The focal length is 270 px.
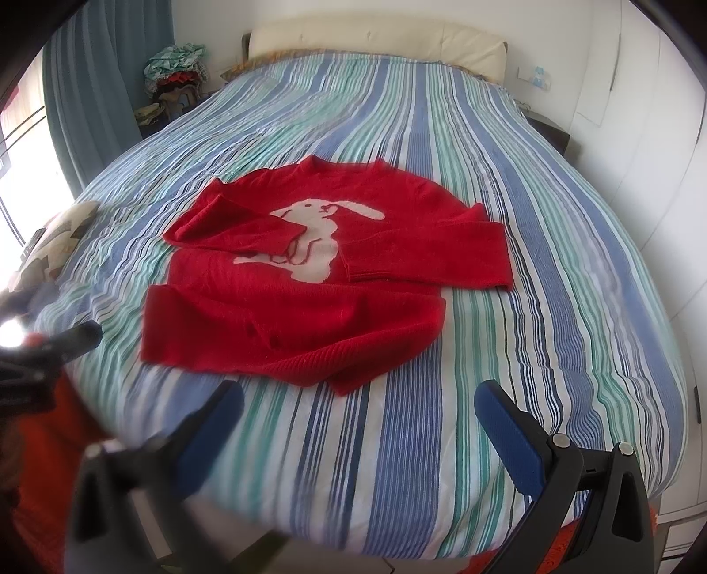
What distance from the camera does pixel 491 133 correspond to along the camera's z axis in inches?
28.03

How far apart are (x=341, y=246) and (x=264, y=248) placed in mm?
103

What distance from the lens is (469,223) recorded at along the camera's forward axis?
0.371m

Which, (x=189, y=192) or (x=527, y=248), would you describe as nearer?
(x=527, y=248)

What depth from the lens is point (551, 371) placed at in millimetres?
242

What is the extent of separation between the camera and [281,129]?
665mm

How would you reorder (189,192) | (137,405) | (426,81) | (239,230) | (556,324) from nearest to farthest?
(137,405) < (556,324) < (239,230) < (189,192) < (426,81)

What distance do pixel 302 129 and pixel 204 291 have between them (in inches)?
23.78

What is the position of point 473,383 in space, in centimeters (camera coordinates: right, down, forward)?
(11.4, 7.9, 24.3)

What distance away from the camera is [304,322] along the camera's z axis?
276 mm

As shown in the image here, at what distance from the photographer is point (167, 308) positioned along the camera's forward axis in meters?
0.269

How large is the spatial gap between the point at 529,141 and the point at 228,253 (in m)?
0.988

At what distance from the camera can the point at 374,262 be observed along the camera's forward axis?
0.326 metres

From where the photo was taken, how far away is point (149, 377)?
9.03 inches

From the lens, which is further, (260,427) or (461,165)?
(461,165)

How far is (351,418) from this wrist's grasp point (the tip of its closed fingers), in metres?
0.116

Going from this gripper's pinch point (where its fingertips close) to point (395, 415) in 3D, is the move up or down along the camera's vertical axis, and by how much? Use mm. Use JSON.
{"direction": "down", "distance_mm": 64}

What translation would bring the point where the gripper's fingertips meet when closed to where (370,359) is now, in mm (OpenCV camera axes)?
(10, 16, 119)

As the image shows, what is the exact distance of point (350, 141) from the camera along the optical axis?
1.880 feet

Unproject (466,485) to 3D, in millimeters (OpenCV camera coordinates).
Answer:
(93, 157, 182)

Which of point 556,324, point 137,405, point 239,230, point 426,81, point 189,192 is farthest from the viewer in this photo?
point 426,81

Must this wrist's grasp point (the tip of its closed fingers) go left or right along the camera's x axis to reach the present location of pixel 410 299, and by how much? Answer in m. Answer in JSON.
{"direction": "right", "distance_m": 0.054}

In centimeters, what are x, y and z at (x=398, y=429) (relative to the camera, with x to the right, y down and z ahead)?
(3.6, 11.1, 21.8)

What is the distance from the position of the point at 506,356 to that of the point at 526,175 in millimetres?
496

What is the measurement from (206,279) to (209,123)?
0.992m

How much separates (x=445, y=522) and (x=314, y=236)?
363mm

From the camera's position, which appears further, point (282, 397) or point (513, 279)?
point (513, 279)
